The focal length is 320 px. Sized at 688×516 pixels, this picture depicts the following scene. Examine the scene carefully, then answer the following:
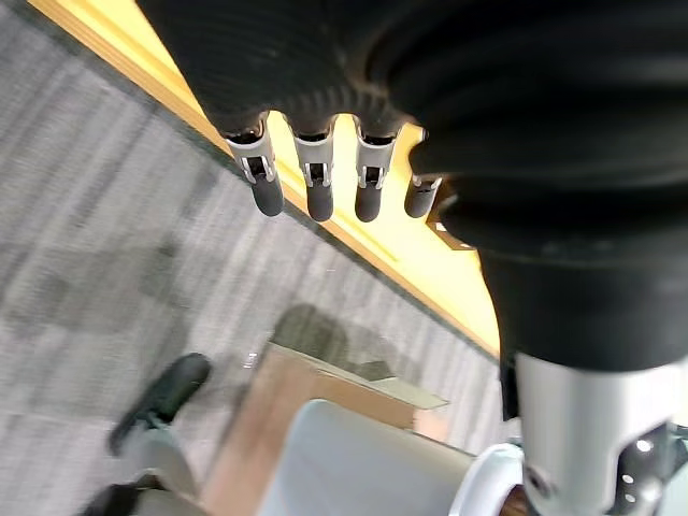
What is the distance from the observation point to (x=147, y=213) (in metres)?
0.529

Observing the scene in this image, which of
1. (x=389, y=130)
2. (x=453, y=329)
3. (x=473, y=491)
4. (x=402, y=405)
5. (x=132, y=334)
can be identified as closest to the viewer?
(x=389, y=130)

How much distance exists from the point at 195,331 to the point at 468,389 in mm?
914

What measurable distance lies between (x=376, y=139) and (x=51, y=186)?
54.6cm

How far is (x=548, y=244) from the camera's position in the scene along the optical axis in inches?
2.02

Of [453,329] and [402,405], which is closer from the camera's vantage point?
[402,405]

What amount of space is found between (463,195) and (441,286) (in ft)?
2.091

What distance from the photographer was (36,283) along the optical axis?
45.4 cm

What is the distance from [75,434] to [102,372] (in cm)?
9.5

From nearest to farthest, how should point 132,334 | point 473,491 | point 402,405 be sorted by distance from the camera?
point 473,491 < point 402,405 < point 132,334

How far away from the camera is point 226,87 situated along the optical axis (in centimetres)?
7.8

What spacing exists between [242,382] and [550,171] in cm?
68.0

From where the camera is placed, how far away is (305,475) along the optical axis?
0.428 meters

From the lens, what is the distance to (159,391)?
52.9 centimetres

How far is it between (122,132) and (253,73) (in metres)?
0.573

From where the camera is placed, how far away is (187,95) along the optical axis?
378 millimetres

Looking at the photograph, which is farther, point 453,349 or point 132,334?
point 453,349

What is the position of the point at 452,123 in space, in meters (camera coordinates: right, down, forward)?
(0.017, -0.025, 0.056)

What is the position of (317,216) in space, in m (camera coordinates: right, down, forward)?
(-0.022, -0.033, 0.198)

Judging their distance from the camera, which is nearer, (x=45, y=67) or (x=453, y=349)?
(x=45, y=67)

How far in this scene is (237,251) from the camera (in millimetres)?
619

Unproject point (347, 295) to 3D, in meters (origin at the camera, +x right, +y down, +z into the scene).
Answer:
(-0.013, 0.061, 0.785)

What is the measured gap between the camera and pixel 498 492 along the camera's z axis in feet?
0.853
